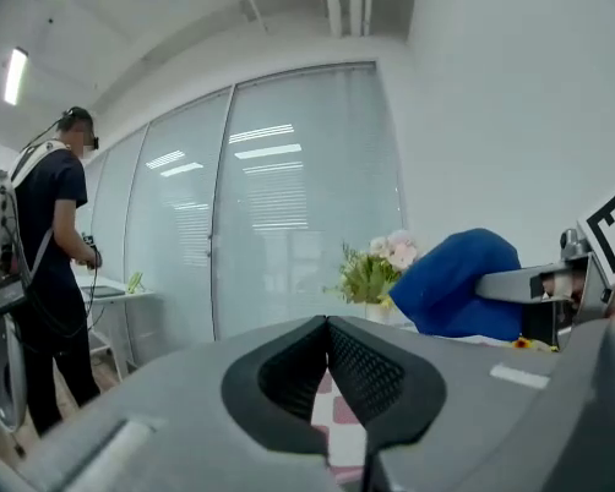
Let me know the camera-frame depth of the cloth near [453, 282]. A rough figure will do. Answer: Looks like 6in.
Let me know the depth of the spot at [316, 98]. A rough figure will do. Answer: Looks like 38in.
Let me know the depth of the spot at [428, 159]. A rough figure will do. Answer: Looks like 31in.
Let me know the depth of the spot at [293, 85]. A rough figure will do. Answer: Looks like 40in.
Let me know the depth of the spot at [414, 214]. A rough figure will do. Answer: Looks like 31in.
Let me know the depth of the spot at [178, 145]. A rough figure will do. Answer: Looks like 47in.
